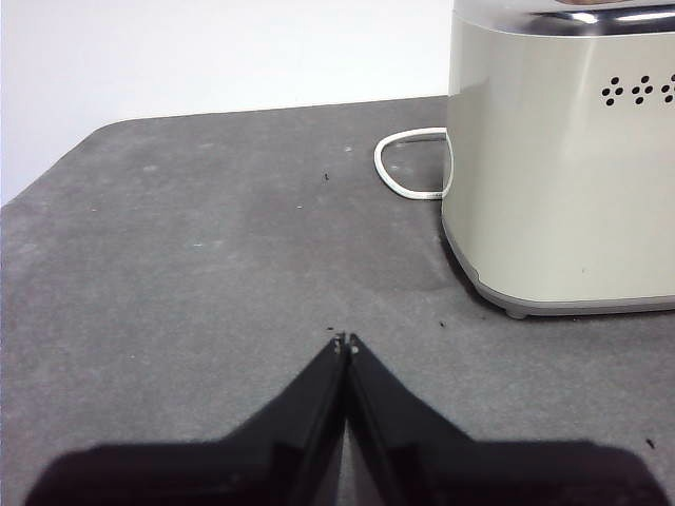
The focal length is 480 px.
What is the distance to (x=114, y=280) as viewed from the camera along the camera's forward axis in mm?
381

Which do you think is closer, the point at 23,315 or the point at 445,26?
the point at 23,315

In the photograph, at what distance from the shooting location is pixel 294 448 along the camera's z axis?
0.07 m

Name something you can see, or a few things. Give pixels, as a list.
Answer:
- white power cord (388, 179)

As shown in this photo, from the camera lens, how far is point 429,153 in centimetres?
55.6

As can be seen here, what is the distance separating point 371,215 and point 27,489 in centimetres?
31.6

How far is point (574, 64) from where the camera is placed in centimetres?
21.6

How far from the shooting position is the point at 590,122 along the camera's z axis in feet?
0.75

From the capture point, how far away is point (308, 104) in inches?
29.33

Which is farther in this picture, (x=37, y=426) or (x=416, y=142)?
(x=416, y=142)

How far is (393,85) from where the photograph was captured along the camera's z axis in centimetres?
74.4

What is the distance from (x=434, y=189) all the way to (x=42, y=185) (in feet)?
1.46

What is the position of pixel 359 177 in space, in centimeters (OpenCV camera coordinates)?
(1.5, -8.2, 51.6)

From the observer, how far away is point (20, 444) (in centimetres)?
25.8

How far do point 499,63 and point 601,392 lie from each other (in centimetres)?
18.3

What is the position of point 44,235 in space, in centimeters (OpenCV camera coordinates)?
(-28.2, -1.7, 45.3)

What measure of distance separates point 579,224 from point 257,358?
0.20m

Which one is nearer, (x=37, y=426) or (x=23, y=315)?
(x=37, y=426)
